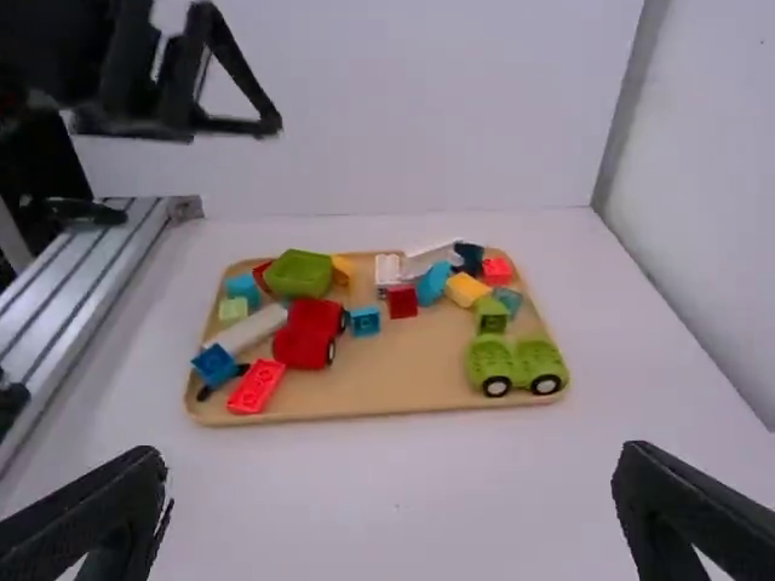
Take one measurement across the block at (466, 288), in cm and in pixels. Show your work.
Real span: about 3.8 cm
Edges: (457, 304), (473, 278)
Span in pixels = sqrt((473 - 457)^2 + (304 - 278)^2) = 31 px
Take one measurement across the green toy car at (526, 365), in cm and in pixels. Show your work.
Real span: about 9.5 cm
Edges: (466, 365), (564, 365)
Span in pixels = 564 - 466 = 98 px
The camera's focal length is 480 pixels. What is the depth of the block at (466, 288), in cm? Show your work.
Depth = focal length * real span / span in pixels = 480 * 3.8 / 31 = 58.8 cm
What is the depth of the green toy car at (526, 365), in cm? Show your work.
Depth = focal length * real span / span in pixels = 480 * 9.5 / 98 = 46.5 cm
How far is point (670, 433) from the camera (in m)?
0.43
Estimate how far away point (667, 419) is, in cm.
44.6
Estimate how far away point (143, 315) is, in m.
0.57
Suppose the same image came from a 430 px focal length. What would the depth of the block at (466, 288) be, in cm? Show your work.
Depth = focal length * real span / span in pixels = 430 * 3.8 / 31 = 52.7 cm
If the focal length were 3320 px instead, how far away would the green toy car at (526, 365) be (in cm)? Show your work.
Depth = focal length * real span / span in pixels = 3320 * 9.5 / 98 = 321.8 cm
